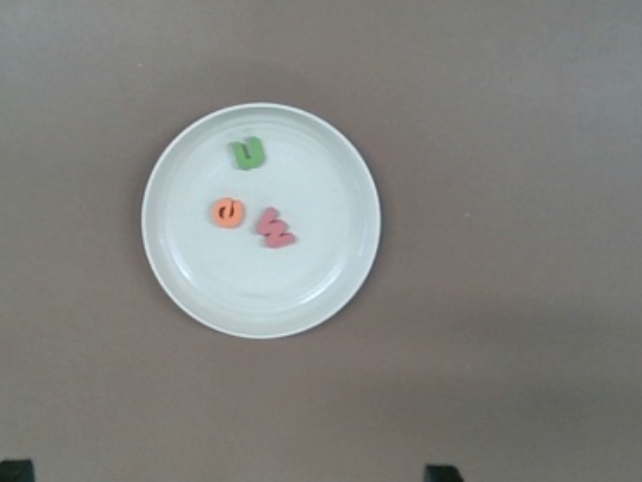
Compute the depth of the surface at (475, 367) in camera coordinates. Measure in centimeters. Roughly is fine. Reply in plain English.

It's 61 cm away.

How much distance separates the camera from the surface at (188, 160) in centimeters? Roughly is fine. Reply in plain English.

It's roughly 55 cm from the lens.

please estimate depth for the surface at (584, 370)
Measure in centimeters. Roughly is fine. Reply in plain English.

Estimated at 62 cm.

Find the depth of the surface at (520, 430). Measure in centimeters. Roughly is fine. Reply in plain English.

Its depth is about 62 cm.

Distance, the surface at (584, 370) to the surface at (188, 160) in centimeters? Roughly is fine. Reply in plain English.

Estimated: 40 cm.

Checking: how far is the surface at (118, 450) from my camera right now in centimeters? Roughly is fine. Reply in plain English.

That's 60 cm.

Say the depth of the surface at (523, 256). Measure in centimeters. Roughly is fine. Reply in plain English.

59 cm from the camera.

